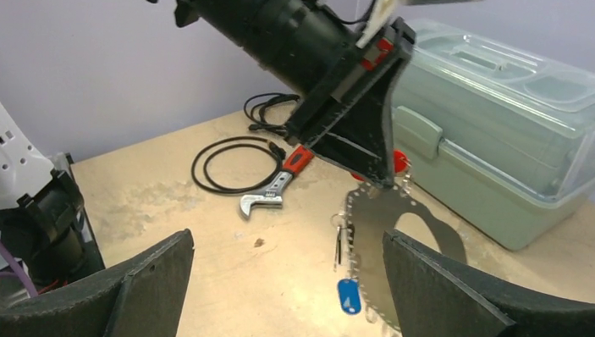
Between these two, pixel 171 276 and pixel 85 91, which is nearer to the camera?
pixel 171 276

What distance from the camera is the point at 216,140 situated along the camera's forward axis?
2.503 ft

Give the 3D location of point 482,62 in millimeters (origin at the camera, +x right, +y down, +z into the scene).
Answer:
(284, -163, 561)

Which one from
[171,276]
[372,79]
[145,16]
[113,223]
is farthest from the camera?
[145,16]

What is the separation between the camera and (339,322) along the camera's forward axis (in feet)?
1.47

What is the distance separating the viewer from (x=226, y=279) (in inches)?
19.45

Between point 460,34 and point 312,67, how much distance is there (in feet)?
1.74

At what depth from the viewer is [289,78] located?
24.5 centimetres

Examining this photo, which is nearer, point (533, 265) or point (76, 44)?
point (533, 265)

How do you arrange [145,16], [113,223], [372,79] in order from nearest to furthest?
[372,79] < [113,223] < [145,16]

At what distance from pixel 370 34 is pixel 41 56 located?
623 millimetres

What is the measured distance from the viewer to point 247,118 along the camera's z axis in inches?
32.84

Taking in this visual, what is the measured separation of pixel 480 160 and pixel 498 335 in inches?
19.69

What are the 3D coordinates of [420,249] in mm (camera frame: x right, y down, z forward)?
(38, 25, 116)

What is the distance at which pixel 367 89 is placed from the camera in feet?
0.76

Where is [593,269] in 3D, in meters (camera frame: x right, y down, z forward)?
(0.414, 0.142, 0.516)

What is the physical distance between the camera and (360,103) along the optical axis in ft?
0.81

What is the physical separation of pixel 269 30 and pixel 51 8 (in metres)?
0.54

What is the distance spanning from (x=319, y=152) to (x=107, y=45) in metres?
0.56

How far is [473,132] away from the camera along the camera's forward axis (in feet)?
1.72

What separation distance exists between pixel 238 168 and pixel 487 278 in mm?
617

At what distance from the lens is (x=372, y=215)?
31.3 centimetres

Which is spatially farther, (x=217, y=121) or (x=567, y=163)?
(x=217, y=121)
